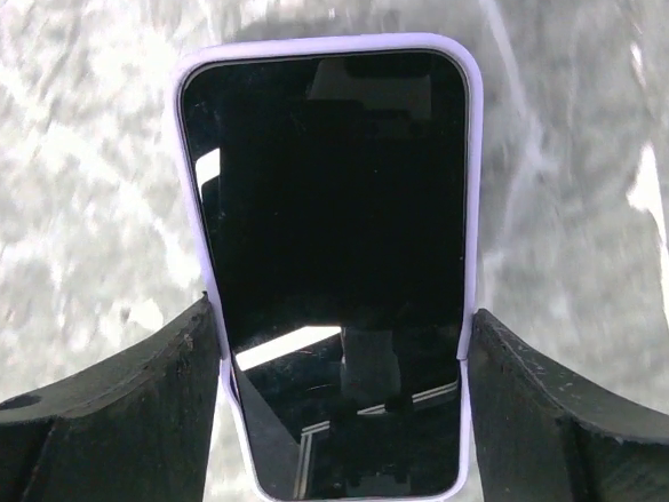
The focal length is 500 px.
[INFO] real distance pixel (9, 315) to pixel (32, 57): 9.8 centimeters
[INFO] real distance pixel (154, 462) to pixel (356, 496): 9.7 centimeters
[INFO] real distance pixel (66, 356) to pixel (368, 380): 12.8 centimeters
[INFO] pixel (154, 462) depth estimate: 9.1 centimeters
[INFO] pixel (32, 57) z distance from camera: 14.9 centimeters
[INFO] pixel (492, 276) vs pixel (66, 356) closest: pixel (492, 276)
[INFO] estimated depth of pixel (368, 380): 14.6 centimeters
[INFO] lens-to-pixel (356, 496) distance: 16.7 centimeters
